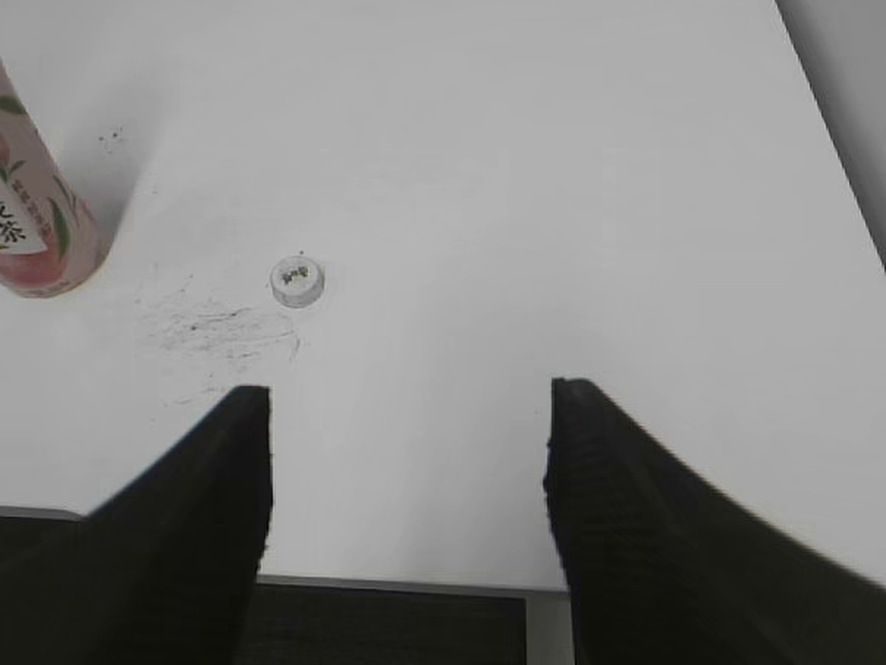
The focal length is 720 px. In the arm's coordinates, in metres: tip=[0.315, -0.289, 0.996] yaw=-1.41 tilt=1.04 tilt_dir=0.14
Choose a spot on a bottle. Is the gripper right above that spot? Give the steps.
Bottle: pixel (33, 232)
Spot straight below the gripper: (393, 659)
Error right in the image ≈ -0.193 m
Error up in the image ≈ 0.204 m
Image right, in the arm's axes = (cos(yaw), sin(yaw)) = (cos(-1.41), sin(-1.41)) = (0.160, -0.987)
Image up, in the arm's axes = (-sin(yaw), cos(yaw)) = (0.987, 0.160)
Move = error right · image right + error up · image up = -0.193 · (0.160, -0.987) + 0.204 · (0.987, 0.160) = (0.170, 0.223) m
New position = tip + move = (0.315, -0.289) + (0.170, 0.223) = (0.485, -0.066) m
Length of the move = √(0.170² + 0.223²) = 0.280 m
Lined up (within 0.02 m)? 0.280 ≥ 0.02, so no
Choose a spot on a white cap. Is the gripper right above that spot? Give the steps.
White cap: pixel (297, 279)
Spot straight below the gripper: (393, 659)
Error right in the image ≈ -0.056 m
Error up in the image ≈ 0.199 m
Image right, in the arm's axes = (cos(yaw), sin(yaw)) = (cos(-1.41), sin(-1.41)) = (0.160, -0.987)
Image up, in the arm's axes = (-sin(yaw), cos(yaw)) = (0.987, 0.160)
Move = error right · image right + error up · image up = -0.056 · (0.160, -0.987) + 0.199 · (0.987, 0.160) = (0.187, 0.087) m
New position = tip + move = (0.315, -0.289) + (0.187, 0.087) = (0.502, -0.202) m
Length of the move = √(0.187² + 0.087²) = 0.206 m
Lined up (within 0.02 m)? 0.206 ≥ 0.02, so no
